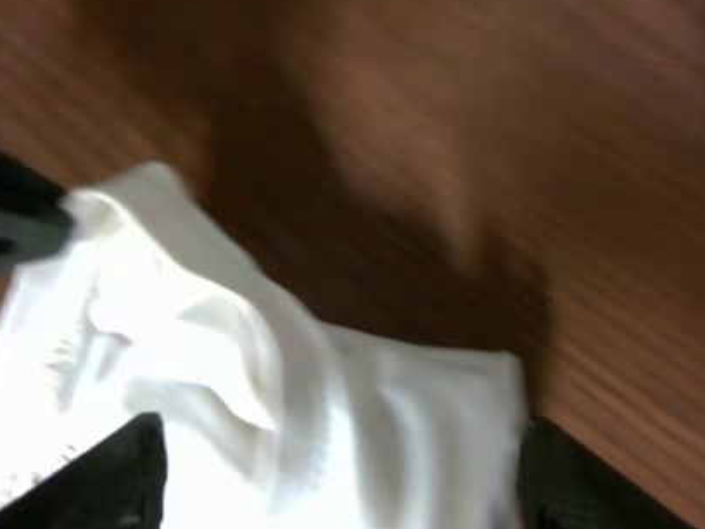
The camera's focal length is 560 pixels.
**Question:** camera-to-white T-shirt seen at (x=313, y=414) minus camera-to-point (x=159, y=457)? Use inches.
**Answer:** The white T-shirt seen at (x=313, y=414) sits 1.9 inches further back.

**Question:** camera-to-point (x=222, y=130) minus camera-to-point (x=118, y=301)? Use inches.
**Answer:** Point (x=222, y=130) sits 2.5 inches further back.

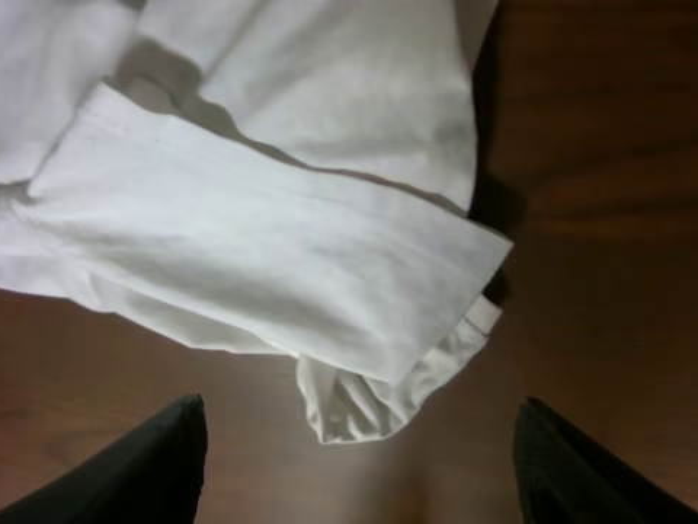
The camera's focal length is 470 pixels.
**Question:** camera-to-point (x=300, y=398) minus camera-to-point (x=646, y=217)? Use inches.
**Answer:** Point (x=300, y=398) sits 3.5 inches further back.

